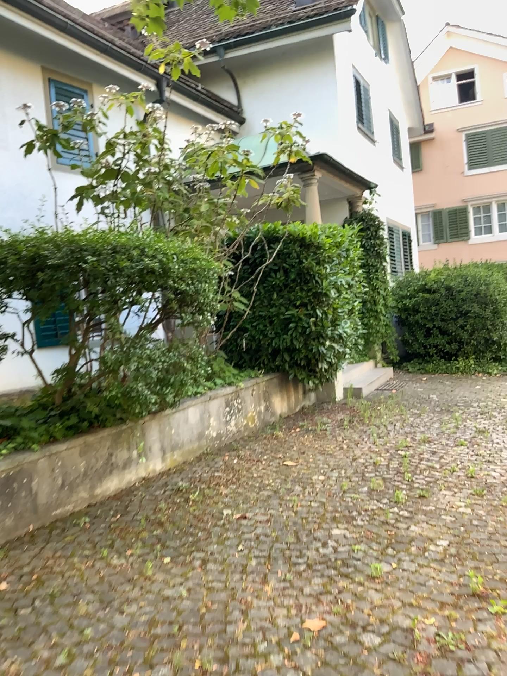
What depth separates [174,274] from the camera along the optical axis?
415 centimetres

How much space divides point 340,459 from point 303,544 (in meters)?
1.76

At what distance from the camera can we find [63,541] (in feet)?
11.0

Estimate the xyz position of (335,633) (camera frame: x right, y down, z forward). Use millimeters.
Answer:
(342, 1250, 2328)

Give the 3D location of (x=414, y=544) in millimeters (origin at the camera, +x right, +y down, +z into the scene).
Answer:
(919, 1209, 3199)

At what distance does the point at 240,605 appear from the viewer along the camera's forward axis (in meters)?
2.57

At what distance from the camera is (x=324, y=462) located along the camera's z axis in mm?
4887

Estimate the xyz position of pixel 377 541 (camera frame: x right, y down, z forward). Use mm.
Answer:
(722, 1214, 3254)

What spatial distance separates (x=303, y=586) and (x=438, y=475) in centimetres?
207

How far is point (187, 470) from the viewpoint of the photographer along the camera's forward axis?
4.78m

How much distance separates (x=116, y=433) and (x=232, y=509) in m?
1.18

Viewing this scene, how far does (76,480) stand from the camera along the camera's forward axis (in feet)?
13.2

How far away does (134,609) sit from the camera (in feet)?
8.39

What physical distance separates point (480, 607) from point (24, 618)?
2021mm

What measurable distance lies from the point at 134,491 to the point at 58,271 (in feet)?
5.78

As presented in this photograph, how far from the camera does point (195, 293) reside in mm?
4441

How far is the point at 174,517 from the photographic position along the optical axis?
3.72 m
